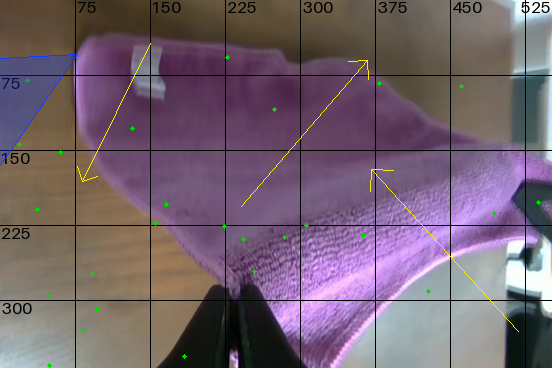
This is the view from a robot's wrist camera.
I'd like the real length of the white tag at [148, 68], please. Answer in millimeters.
around 38 millimetres
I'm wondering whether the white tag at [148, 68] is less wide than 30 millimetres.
yes
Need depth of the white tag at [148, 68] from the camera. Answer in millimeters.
around 258 millimetres
